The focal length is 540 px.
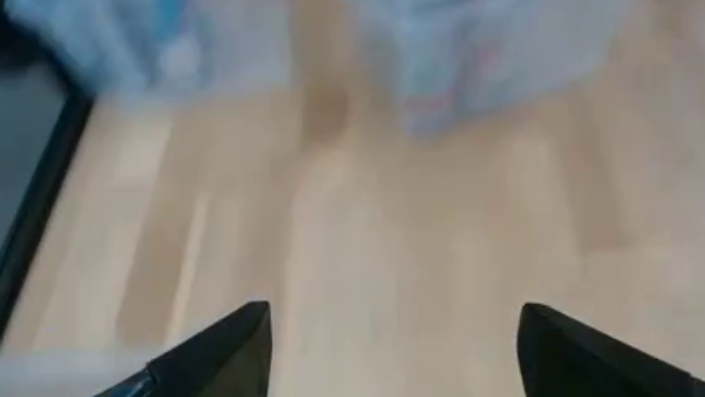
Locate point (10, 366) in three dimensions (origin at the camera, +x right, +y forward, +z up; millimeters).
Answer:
(-281, 420, -137)

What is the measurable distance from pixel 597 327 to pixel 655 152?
0.189m

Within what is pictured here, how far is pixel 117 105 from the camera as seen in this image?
60.0 cm

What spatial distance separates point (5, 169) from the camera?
1689 mm

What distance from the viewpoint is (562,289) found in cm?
42.5

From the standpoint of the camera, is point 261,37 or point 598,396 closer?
point 598,396

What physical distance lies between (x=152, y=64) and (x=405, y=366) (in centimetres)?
39.6

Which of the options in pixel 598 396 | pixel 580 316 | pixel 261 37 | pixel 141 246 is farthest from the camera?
pixel 261 37

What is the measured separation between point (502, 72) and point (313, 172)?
0.644 feet

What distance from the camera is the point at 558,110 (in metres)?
0.538

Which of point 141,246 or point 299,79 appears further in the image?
point 299,79

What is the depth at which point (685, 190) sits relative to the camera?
47.1cm

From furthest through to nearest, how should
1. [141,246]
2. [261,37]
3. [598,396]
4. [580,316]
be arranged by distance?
1. [261,37]
2. [141,246]
3. [580,316]
4. [598,396]

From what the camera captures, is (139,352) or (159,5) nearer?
(139,352)

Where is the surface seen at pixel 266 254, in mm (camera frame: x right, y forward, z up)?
(-75, 468, -49)

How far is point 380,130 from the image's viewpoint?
54.3cm

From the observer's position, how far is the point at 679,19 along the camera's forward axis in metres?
0.601

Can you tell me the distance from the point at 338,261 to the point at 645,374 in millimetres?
389

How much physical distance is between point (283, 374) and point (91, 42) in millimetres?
371

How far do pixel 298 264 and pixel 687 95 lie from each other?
0.404 m

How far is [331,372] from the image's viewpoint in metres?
0.399

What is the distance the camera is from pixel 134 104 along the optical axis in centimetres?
59.9

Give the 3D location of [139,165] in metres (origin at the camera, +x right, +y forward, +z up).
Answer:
(-0.217, 0.543, 0.033)
